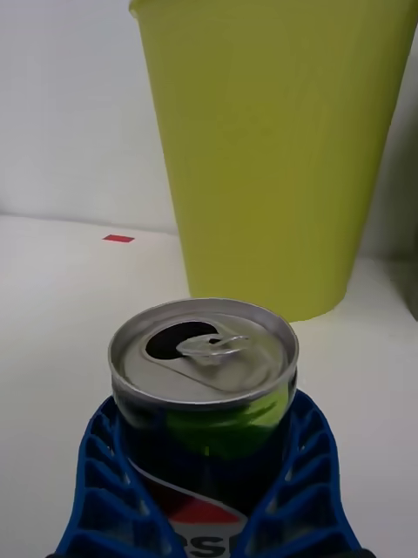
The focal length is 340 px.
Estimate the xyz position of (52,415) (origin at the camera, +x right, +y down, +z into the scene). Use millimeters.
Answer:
(-95, 83, 211)

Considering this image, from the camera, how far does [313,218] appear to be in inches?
9.39

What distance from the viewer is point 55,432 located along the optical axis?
199 mm

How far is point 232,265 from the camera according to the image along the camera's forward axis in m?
0.267

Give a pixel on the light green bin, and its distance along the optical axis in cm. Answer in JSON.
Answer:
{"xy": [274, 148], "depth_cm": 21.1}

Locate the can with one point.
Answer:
(205, 384)

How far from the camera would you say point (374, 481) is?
165 millimetres

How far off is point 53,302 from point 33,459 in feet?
0.592

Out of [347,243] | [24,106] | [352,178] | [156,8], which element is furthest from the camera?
[24,106]

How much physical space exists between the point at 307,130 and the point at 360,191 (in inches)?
2.76

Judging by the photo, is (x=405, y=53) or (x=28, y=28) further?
(x=28, y=28)

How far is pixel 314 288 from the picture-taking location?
0.898 ft

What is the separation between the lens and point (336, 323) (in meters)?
0.283

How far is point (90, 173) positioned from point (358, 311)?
1.347 ft

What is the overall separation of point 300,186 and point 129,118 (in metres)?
0.304

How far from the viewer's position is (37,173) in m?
0.543

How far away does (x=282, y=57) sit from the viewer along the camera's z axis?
182 millimetres

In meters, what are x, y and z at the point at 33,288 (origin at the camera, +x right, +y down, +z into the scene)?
(-0.185, 0.007, 0.366)

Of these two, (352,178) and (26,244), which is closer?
(352,178)
